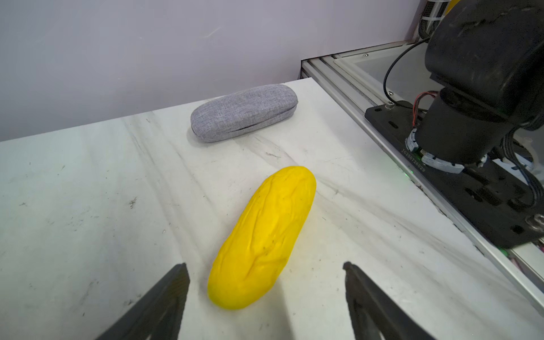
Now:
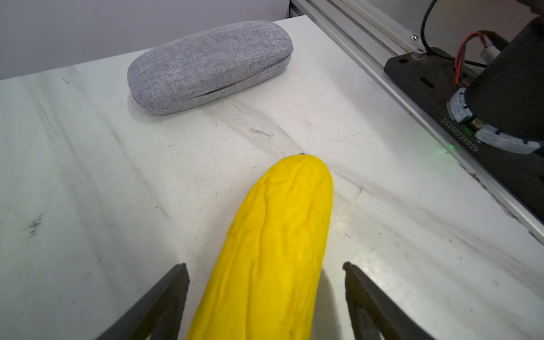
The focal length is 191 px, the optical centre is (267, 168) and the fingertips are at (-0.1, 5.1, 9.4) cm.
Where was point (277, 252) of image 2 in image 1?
[272, 206]
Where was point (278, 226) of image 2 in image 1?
[275, 195]
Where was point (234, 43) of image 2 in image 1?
[258, 99]
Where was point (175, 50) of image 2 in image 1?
[221, 103]
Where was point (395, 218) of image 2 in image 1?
[358, 210]
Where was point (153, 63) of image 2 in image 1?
[207, 111]
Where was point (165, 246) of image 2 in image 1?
[208, 218]
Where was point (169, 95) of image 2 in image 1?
[215, 130]
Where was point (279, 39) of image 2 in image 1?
[288, 96]
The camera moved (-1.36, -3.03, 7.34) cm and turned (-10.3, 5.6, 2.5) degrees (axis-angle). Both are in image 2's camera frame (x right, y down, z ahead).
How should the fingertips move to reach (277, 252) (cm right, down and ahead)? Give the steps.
Match in image 1: (272, 206)
Lens distortion: small
Corrected for the turn = (272, 206) rotated by (10.3, -5.6, -2.5) degrees = (254, 171)
Disparity in y = 171 - 252 = -81 px
Pixels from centre = 171 - 168 = 3 px
Depth = (focal length × move down - pixels from centre × move ahead) / disparity = (191 × (-3.03) - 3 × 7.34) / (-81) = (-578.73 - 22.02) / (-81) = -600.75 / (-81) = 7.4 cm
Right of the camera ≈ 0.4 cm
Down from the camera ≈ 3.1 cm
Offset = (right, down, depth) - fingertips = (0.4, 3.1, 7.4) - (-0.1, 5.1, 9.4) = (0.5, -2.0, -2.0) cm
If I closed now, would that point be between the fingertips? no
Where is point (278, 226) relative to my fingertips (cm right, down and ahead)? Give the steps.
Match in image 1: (275, 195)
Lens distortion: small
Corrected for the turn = (275, 195) rotated by (10.3, -5.6, -2.5) degrees = (257, 161)
Disparity in y = 161 - 226 = -65 px
Pixels from centre = 161 - 168 = -7 px
Depth = (focal length × move down - pixels from centre × move ahead) / disparity = (191 × (-3.03) - (-7) × 7.34) / (-65) = (-578.73 - (-51.38)) / (-65) = -527.35 / (-65) = 8.1 cm
Right of the camera ≈ 0.5 cm
Down from the camera ≈ 2.3 cm
Offset = (right, down, depth) - fingertips = (0.5, 2.3, 8.1) - (-0.1, 5.1, 9.4) = (0.6, -2.8, -1.3) cm
If I closed now, would that point be between the fingertips? no
